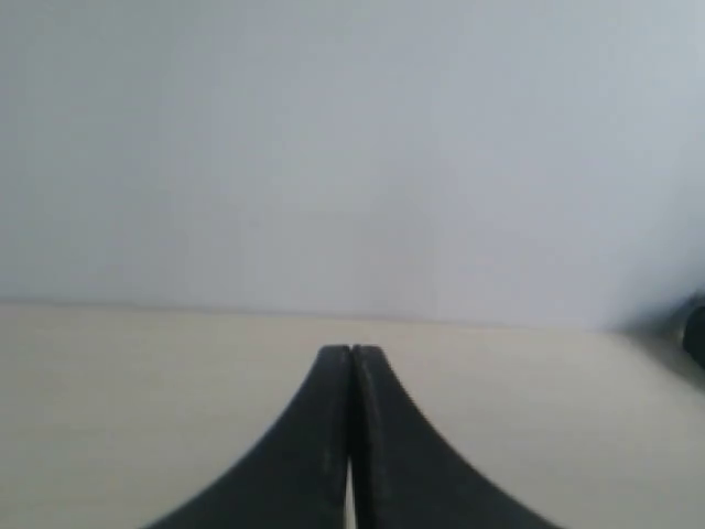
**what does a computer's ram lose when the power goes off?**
the data stored in it

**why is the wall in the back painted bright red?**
it isn't red, the wall is a pale bluish grey.

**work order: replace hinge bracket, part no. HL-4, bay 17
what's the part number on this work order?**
HL-4

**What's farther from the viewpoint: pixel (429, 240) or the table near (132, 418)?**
pixel (429, 240)

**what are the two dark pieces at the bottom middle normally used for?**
gripping and picking things up

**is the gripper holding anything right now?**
no, it doesn't look like it's holding anything.

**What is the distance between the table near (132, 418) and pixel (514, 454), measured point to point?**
0.374 meters

